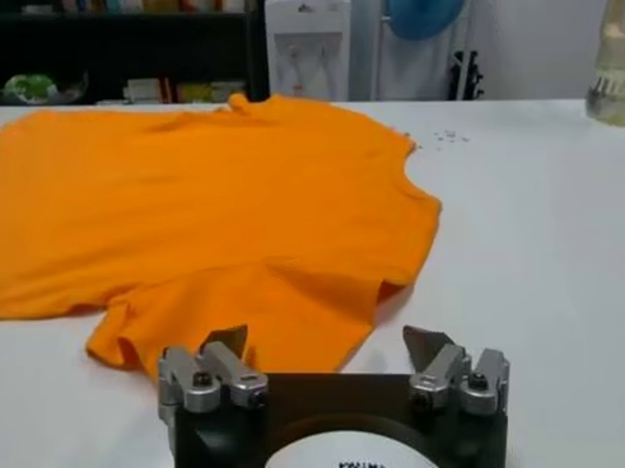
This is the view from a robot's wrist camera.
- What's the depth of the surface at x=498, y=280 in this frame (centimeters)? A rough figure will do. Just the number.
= 28
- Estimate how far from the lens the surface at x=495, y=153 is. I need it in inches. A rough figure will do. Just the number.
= 18
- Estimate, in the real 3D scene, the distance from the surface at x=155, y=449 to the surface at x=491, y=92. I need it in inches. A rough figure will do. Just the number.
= 81
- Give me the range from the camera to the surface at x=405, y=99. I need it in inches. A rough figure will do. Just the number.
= 76
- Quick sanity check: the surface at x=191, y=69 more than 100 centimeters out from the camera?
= yep
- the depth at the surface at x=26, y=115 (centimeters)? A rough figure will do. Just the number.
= 63
